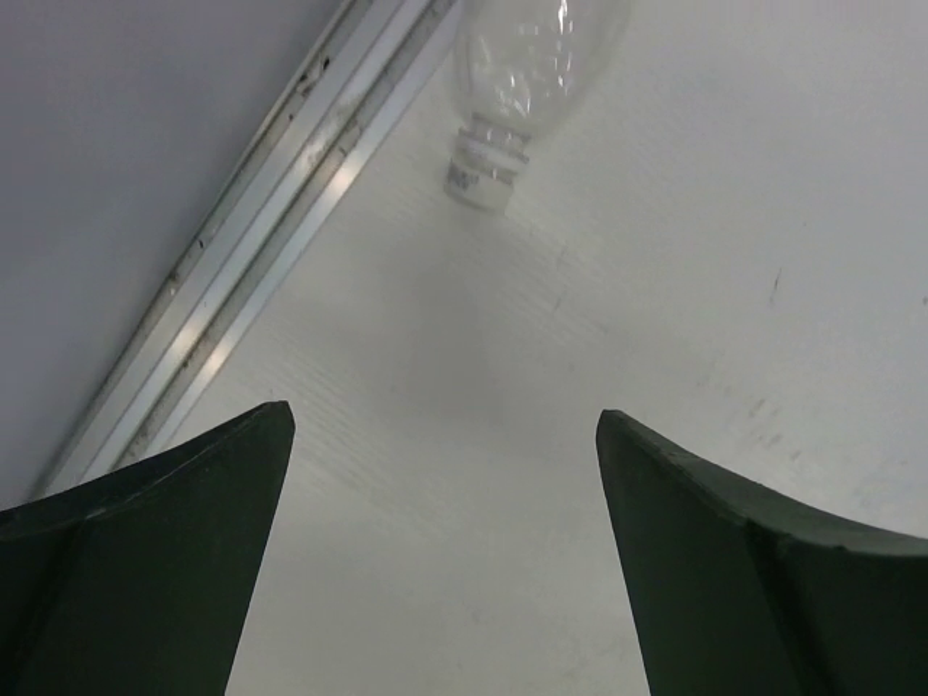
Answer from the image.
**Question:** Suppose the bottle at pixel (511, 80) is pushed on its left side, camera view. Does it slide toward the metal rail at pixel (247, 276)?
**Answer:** no

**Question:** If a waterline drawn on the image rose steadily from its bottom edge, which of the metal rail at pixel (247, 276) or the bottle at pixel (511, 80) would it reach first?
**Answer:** the metal rail

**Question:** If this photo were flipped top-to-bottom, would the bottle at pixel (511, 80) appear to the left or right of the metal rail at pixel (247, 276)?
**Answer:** right

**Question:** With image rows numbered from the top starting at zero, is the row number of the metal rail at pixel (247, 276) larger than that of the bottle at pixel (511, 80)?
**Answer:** yes

